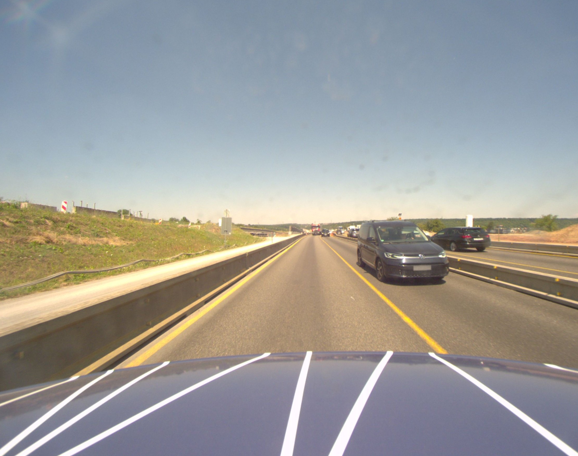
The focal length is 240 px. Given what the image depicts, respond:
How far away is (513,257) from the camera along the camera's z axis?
10.8 metres

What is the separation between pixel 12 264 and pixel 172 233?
54.3 feet

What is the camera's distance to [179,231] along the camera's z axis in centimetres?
2958

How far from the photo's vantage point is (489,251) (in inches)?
488

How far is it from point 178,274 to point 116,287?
7.46 feet

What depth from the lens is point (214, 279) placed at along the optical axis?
6175 millimetres

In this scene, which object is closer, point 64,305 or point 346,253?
point 64,305

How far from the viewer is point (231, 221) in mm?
28284

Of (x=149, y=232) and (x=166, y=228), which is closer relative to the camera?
(x=149, y=232)

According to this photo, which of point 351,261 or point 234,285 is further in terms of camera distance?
point 351,261

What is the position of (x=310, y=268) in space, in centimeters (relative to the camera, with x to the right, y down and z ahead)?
(100, 175, 1028)

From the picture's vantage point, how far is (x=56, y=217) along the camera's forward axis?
1698 cm

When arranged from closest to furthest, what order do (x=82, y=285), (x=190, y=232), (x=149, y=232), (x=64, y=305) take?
(x=64, y=305), (x=82, y=285), (x=149, y=232), (x=190, y=232)

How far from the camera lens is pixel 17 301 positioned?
744 cm

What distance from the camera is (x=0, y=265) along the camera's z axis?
1068cm

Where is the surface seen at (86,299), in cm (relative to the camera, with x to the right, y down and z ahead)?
(-549, 196, 702)

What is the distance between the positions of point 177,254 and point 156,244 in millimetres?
3394

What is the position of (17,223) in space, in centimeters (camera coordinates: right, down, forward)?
(-1448, -20, 1423)

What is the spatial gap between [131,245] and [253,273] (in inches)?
561

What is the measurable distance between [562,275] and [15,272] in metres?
20.0

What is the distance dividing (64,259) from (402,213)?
34297mm

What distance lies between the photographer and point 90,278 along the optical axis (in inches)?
424

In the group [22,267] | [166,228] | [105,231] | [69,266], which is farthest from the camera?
[166,228]
